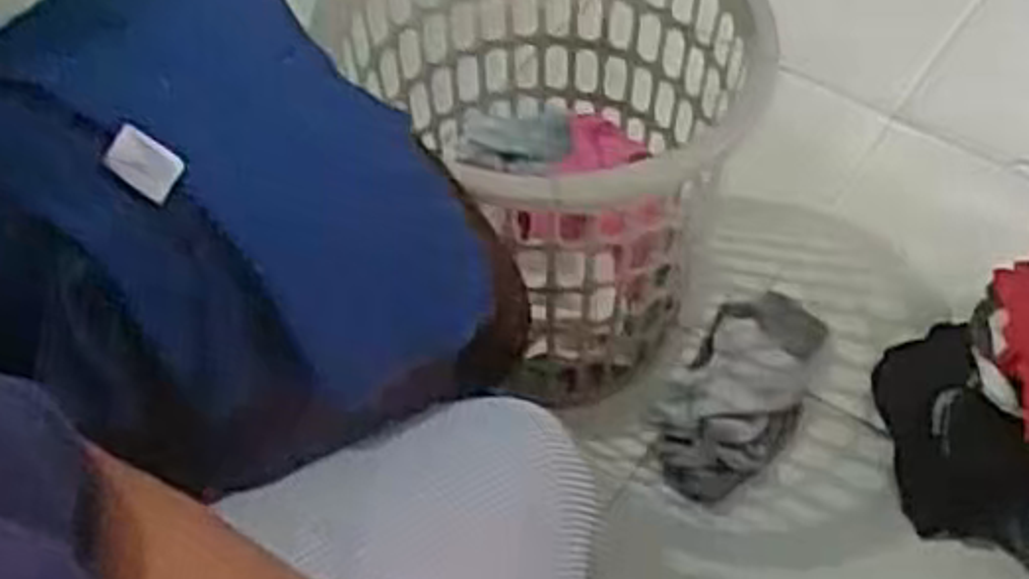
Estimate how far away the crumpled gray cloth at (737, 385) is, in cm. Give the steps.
Edge pixels: (801, 303), (671, 489)
Real size ~ 21.3 cm
Size in pixels = sqrt((801 - 671)**2 + (489 - 303)**2) = 227 px
Focal length ~ 1400 px
Distance = focal length * real size / size in pixels = 1400 * 21.3 / 227 = 131.4 cm
